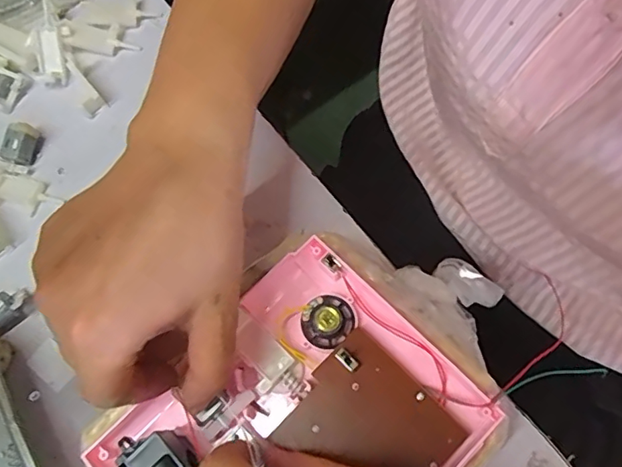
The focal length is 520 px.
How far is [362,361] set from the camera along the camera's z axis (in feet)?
0.871

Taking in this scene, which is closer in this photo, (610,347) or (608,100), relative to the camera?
(608,100)

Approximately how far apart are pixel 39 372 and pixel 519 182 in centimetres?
29.7

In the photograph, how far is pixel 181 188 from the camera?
0.682ft

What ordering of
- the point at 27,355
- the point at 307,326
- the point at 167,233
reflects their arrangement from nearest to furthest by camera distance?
1. the point at 167,233
2. the point at 307,326
3. the point at 27,355

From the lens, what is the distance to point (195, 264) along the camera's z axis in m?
0.207

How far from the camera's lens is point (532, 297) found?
1.170 feet

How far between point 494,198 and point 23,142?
322 millimetres

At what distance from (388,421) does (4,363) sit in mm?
226

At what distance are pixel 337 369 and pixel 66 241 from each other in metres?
0.141

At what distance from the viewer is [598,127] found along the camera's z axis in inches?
8.66

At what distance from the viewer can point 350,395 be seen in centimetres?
26.0

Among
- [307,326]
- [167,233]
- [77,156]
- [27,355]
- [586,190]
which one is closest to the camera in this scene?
[167,233]

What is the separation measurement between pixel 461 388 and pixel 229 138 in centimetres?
16.8

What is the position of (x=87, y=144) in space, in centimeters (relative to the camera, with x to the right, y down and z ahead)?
(-16.0, -6.3, 36.9)

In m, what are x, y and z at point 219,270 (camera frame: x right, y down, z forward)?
(-0.038, 0.015, 0.215)

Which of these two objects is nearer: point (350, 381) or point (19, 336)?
point (350, 381)

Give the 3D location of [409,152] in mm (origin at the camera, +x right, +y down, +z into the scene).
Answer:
(70, -57, 370)

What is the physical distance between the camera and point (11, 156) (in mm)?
353

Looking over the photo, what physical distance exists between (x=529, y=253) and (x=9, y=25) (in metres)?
0.415

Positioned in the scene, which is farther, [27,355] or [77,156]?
[77,156]

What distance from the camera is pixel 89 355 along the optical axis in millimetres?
194

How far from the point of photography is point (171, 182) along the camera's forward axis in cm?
20.8
